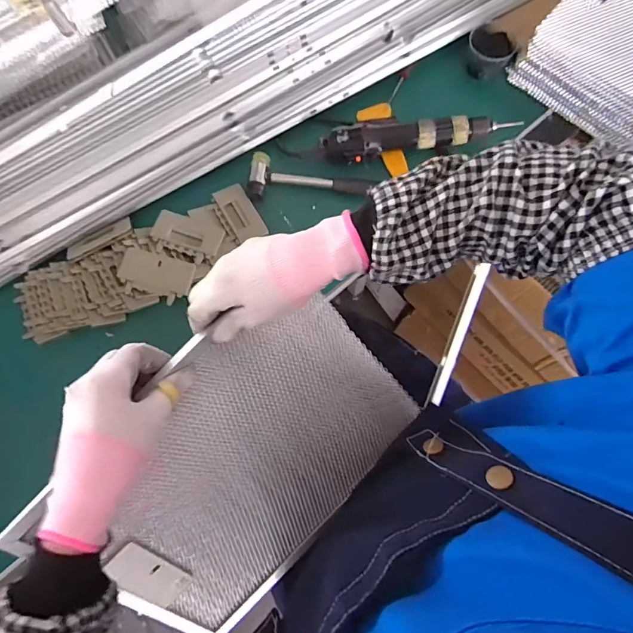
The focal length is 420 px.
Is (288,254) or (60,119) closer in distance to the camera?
(288,254)

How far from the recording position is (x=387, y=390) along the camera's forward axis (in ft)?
1.53

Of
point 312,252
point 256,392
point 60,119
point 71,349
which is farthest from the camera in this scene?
point 71,349

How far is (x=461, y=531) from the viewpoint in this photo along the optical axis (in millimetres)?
252

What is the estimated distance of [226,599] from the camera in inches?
17.73

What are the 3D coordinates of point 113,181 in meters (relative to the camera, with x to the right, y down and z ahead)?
(-0.270, -0.180, 0.560)

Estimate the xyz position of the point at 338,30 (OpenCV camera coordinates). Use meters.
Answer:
(0.030, -0.390, 0.573)

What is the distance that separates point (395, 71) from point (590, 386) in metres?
0.52

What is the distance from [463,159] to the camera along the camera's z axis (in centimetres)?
34.4

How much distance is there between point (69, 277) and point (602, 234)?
1.822 ft

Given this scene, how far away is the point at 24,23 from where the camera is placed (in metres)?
0.27

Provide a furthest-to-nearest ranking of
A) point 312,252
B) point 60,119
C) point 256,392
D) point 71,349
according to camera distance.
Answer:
point 71,349 → point 60,119 → point 256,392 → point 312,252

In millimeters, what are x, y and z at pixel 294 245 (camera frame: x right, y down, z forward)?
(-17, -56, 330)

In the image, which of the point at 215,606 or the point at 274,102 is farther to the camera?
the point at 274,102

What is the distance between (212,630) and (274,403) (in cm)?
25.7

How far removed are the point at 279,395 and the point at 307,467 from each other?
89mm

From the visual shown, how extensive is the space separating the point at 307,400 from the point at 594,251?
284mm

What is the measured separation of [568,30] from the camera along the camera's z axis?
534 mm

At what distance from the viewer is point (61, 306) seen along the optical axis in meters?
0.52

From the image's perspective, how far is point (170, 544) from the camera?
0.41 m

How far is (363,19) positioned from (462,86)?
0.18 meters

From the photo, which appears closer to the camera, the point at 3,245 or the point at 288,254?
the point at 288,254

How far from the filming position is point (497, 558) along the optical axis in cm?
22.6
